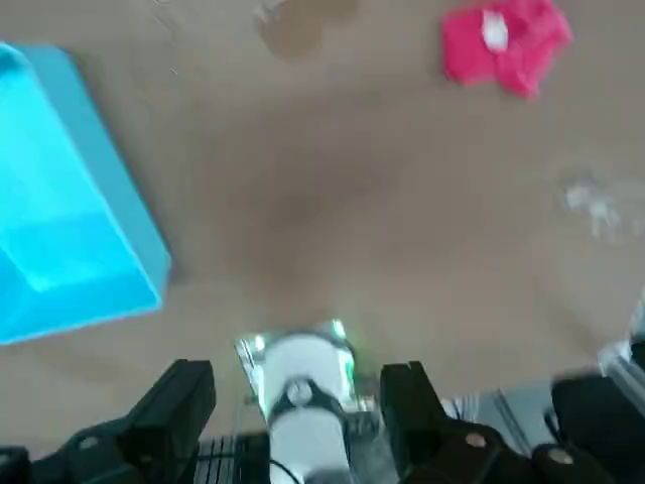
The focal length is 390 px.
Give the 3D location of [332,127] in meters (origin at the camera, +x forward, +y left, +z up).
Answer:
(0.515, -0.009, 0.157)

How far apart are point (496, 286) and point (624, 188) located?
9.74 inches

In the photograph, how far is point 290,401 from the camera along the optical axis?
591mm

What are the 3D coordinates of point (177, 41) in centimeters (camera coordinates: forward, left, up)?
(44.5, 17.0, 23.6)

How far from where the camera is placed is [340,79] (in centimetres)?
48.4

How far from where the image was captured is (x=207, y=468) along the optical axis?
4.982ft

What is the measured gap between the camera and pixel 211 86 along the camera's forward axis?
47.4cm

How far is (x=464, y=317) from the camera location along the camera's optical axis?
720 mm

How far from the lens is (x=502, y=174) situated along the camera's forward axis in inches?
22.62

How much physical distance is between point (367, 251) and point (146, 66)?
0.392 metres

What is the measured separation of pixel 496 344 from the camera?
30.26 inches

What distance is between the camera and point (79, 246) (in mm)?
569

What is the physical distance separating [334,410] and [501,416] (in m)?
1.639

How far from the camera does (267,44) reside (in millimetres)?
457

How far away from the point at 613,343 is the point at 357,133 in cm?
71.4

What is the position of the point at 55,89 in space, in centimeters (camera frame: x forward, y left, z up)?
(39.6, 27.7, 16.1)

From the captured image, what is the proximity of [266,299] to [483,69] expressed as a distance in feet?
1.508

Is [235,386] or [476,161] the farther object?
[235,386]

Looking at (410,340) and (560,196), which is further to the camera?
(410,340)

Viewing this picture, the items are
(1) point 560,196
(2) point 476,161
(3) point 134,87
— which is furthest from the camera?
(1) point 560,196

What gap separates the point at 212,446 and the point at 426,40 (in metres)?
1.645

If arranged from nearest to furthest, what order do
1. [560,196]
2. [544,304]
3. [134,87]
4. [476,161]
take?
[134,87] → [476,161] → [560,196] → [544,304]

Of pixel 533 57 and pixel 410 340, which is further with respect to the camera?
pixel 410 340
